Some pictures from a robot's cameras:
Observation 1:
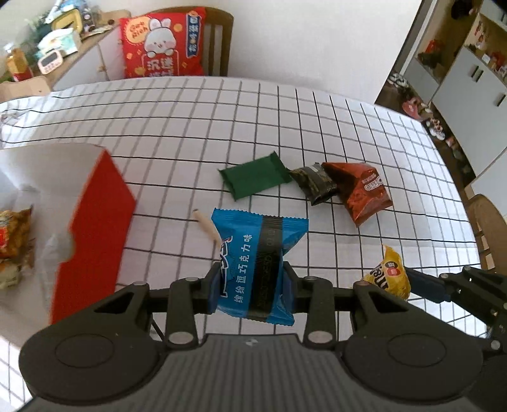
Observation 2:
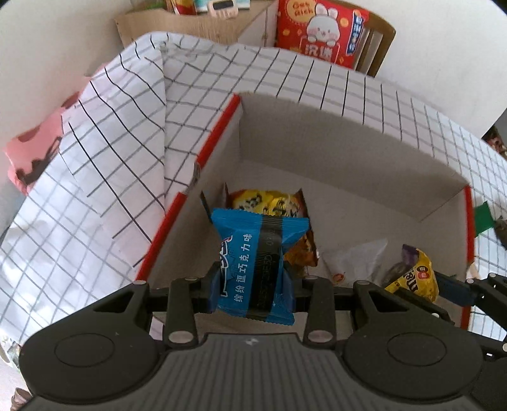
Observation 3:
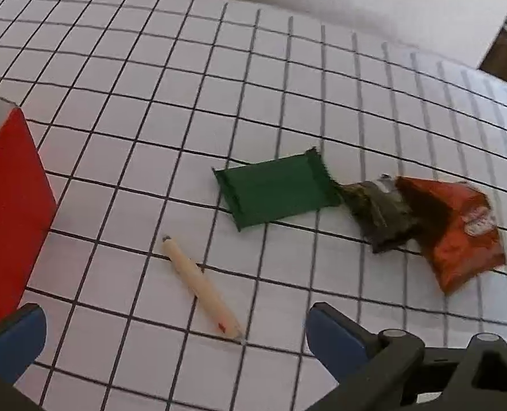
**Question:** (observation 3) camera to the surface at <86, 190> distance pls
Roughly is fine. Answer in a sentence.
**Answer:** The surface at <86, 190> appears at a camera distance of 300 mm.

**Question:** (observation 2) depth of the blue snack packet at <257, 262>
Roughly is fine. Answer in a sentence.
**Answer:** In camera coordinates, the blue snack packet at <257, 262> has a depth of 125 mm.

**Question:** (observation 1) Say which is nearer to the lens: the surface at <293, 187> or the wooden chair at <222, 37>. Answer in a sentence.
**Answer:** From the camera's viewpoint, the closer of the surface at <293, 187> and the wooden chair at <222, 37> is the surface at <293, 187>.

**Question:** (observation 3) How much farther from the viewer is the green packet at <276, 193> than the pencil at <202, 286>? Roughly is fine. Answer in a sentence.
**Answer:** Subtracting the depth of the pencil at <202, 286> from that of the green packet at <276, 193> gives 49 mm.

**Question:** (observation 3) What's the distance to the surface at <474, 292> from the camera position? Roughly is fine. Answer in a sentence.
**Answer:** The surface at <474, 292> lies at roughly 317 mm from the camera.

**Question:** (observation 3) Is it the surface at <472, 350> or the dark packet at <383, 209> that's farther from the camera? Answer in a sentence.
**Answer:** As for the surface at <472, 350> and the dark packet at <383, 209>, the farther away is the dark packet at <383, 209>.

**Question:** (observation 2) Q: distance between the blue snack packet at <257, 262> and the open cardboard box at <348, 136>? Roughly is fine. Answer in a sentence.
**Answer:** A straight line from the blue snack packet at <257, 262> to the open cardboard box at <348, 136> would be 166 mm long.

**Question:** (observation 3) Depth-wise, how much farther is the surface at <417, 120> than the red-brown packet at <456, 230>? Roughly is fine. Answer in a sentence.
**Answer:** The difference in camera distance, the surface at <417, 120> minus the red-brown packet at <456, 230>, is 117 mm.

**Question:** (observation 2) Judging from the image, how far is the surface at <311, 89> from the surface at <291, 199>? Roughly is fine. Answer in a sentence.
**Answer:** Measured point to point, the surface at <311, 89> and the surface at <291, 199> are 262 mm apart.

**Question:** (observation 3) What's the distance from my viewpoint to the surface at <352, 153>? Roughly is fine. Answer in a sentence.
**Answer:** The distance from the camera to the surface at <352, 153> is 366 mm.

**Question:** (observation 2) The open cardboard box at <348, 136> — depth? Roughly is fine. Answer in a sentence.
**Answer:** Along the camera's viewing axis, the open cardboard box at <348, 136> is 215 mm out.

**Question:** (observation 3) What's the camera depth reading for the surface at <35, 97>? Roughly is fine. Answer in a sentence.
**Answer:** From the lens, the surface at <35, 97> is about 337 mm away.

